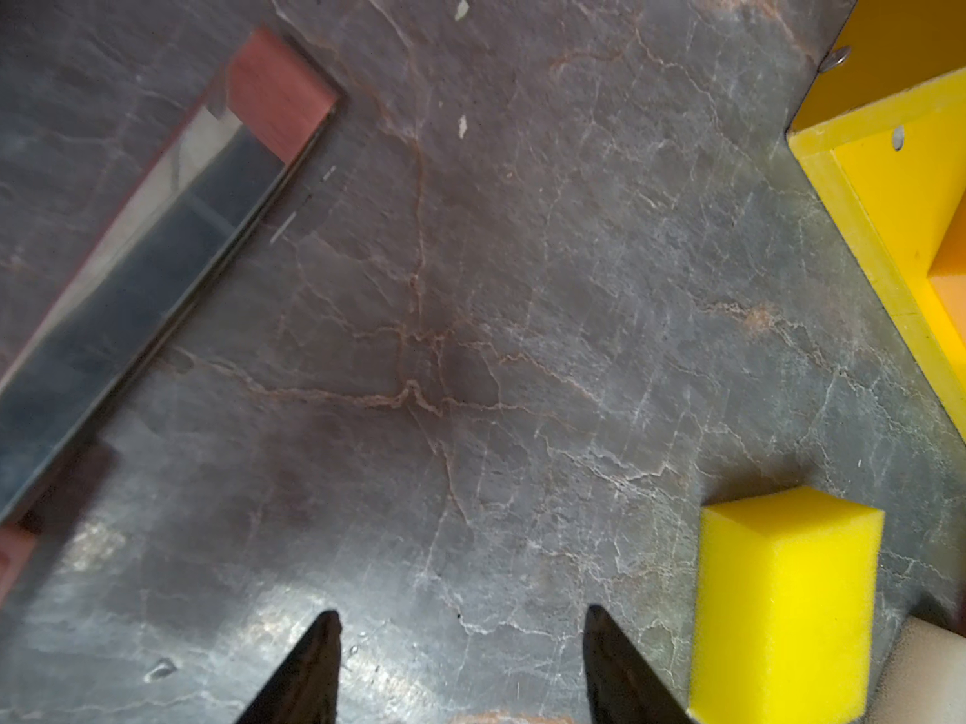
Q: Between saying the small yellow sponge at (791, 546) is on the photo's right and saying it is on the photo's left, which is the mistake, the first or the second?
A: the second
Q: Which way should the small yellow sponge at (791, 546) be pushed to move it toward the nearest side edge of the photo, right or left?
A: right
